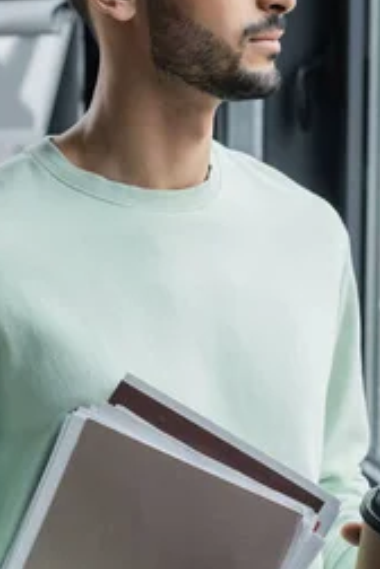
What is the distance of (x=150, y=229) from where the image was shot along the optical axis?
1.34 metres

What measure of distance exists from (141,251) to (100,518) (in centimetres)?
22

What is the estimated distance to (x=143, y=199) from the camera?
1348 mm

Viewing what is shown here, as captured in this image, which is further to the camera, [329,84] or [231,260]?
[329,84]

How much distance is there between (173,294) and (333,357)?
229 mm

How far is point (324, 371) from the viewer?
4.61ft

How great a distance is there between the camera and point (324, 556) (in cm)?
141

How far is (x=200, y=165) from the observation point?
4.58ft

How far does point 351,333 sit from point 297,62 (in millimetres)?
1064

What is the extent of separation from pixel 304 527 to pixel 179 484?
0.31 ft

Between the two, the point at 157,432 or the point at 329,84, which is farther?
the point at 329,84

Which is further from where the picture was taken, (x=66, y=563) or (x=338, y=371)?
(x=338, y=371)

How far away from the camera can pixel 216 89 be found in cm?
133

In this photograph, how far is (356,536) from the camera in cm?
133

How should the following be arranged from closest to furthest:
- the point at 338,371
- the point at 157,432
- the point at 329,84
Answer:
the point at 157,432 → the point at 338,371 → the point at 329,84

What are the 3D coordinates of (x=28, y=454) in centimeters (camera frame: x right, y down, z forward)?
(-12, 13, 127)

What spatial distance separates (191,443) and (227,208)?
262mm

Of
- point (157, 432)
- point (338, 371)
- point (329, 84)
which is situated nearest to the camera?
point (157, 432)

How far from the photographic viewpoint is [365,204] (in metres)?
2.48

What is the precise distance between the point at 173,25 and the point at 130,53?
55 millimetres

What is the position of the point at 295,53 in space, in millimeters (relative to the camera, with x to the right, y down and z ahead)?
(156, -344, 2474)

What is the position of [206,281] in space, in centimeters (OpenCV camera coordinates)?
(1, 0, 134)

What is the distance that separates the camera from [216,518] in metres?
1.22
